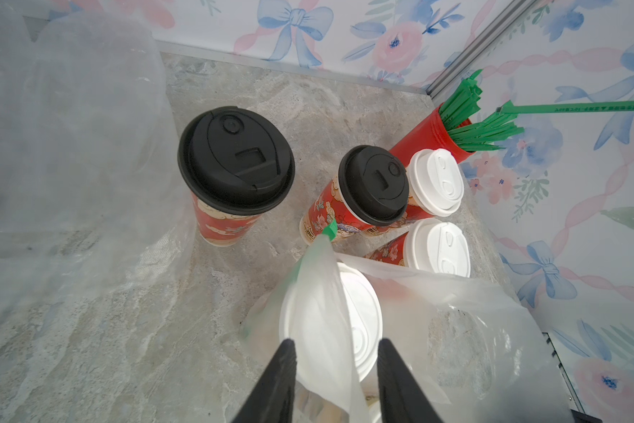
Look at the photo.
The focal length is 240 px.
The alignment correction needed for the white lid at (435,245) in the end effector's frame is 101 millimeters right and 58 millimeters down.
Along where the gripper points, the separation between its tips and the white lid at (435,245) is 151 millimeters.
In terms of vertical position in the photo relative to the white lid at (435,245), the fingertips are further down.
